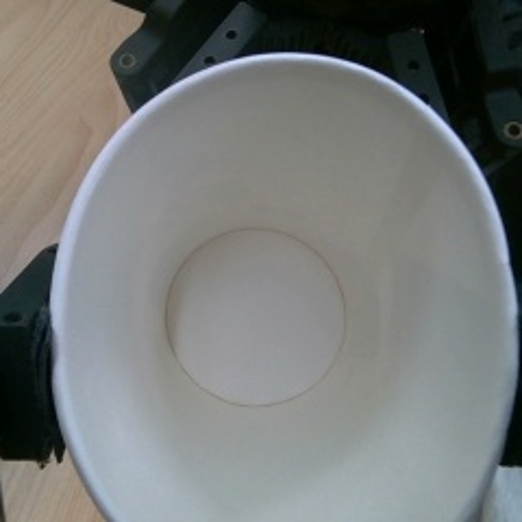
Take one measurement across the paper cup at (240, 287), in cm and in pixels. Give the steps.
True span: about 7.0 cm
Endpoints: (53, 290), (511, 285)
Span in pixels = sqrt((511 - 53)^2 + (290 - 285)^2) = 458 px
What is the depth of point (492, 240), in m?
0.072
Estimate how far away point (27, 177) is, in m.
0.299
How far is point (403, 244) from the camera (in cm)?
9.0
